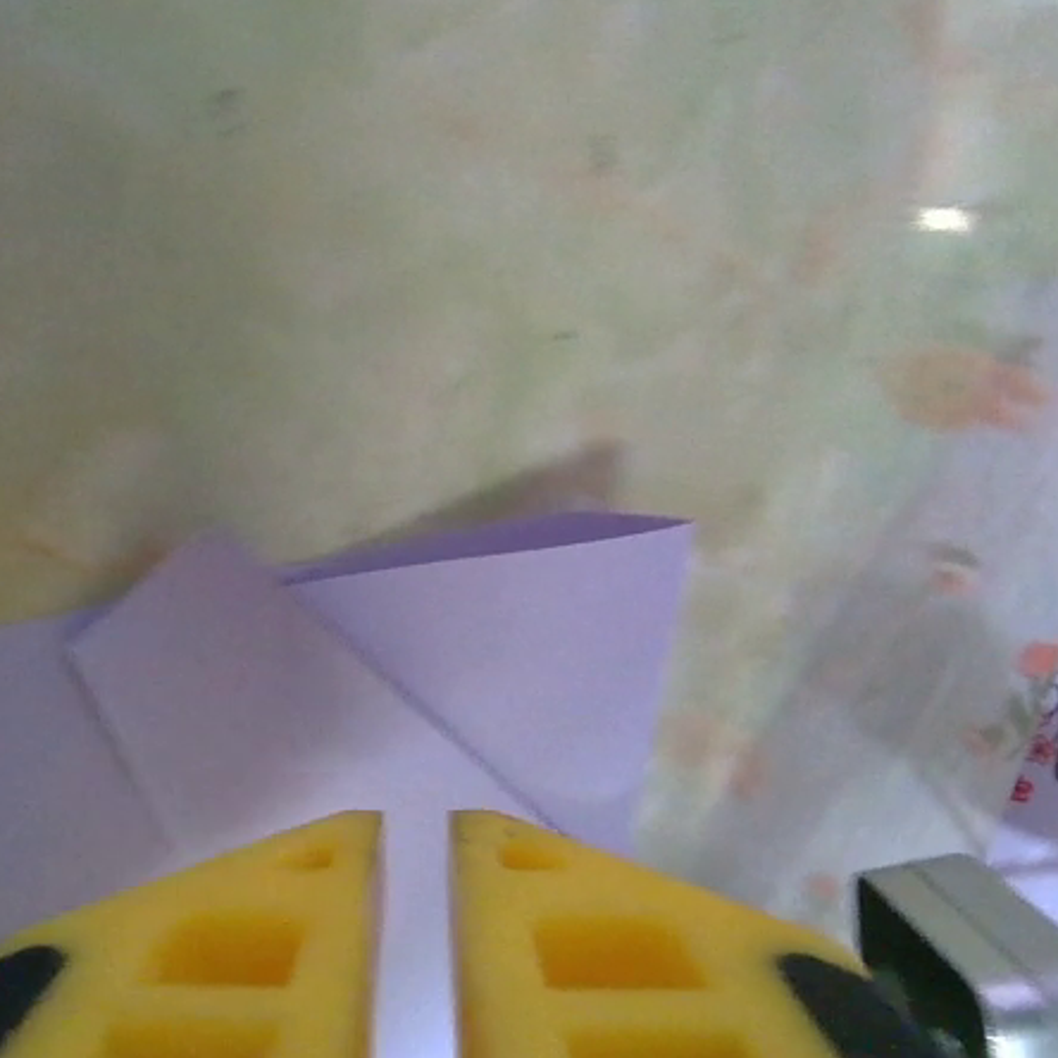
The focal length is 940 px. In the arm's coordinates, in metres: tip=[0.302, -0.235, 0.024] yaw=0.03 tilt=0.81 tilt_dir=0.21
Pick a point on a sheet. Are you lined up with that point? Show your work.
Sheet: at (430, 649)
Where the gripper would land, going straight down: (347, 752)
Offset right in the image ~ 0.006 m
Offset up in the image ~ 0.013 m
Image right, in the arm's axes = (cos(yaw), sin(yaw)) = (cos(0.03), sin(0.03)) = (1.000, 0.030)
Image up, in the arm's axes = (-sin(yaw), cos(yaw)) = (-0.030, 1.000)
Move = offset right * image right + offset up * image up = 0.006 * (1.000, 0.030) + 0.013 * (-0.030, 1.000) = (0.006, 0.013) m
Target = tip + move = (0.302, -0.235) + (0.006, 0.013) = (0.308, -0.222) m
Distance to move = sqrt(0.006**2 + 0.013**2) = 0.014 m
Lined up (within 0.02 m)? 0.014 < 0.02, so yes
